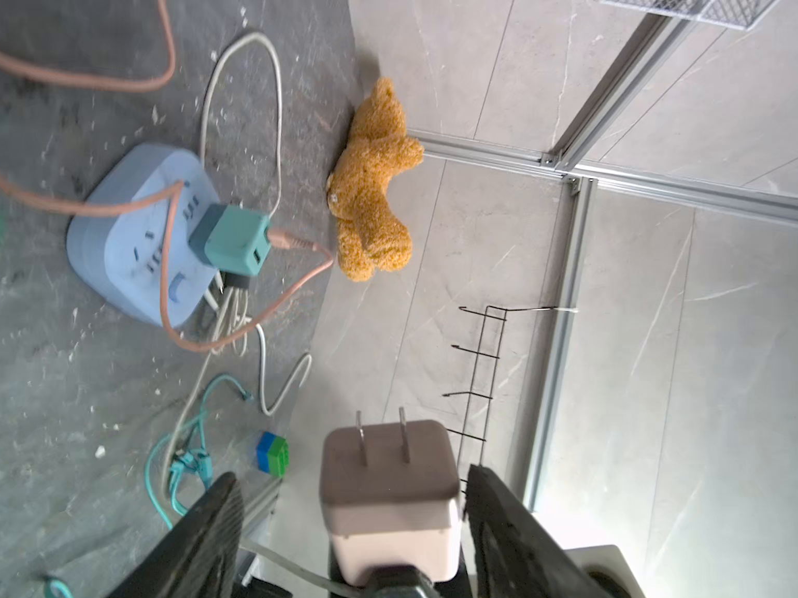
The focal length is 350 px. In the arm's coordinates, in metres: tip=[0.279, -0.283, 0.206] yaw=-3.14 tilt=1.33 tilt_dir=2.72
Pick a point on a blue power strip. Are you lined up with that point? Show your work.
Blue power strip: pixel (113, 236)
Spot straight below the gripper: (349, 491)
Gap right in the image ~ 0.083 m (measured in the arm's xy plane; from this camera angle, the point appears left of the landing spot)
Gap up in the image ~ -0.018 m (measured in the arm's xy plane; from this camera angle, the point appears above the landing spot)
Image right, in the arm's axes = (cos(yaw), sin(yaw)) = (cos(-3.14), sin(-3.14)) = (-1.000, -0.002)
Image up, in the arm's axes = (-sin(yaw), cos(yaw)) = (0.002, -1.000)
Move = gap right * image right + gap up * image up = 0.083 * (-1.000, -0.002) + (-0.018) * (0.002, -1.000) = (-0.083, 0.018) m
New position = tip + move = (0.279, -0.283) + (-0.083, 0.018) = (0.196, -0.265) m
Distance to move = sqrt((-0.083)**2 + 0.018**2) = 0.085 m
Lined up (within 0.02 m)? 0.085 >= 0.02, so no
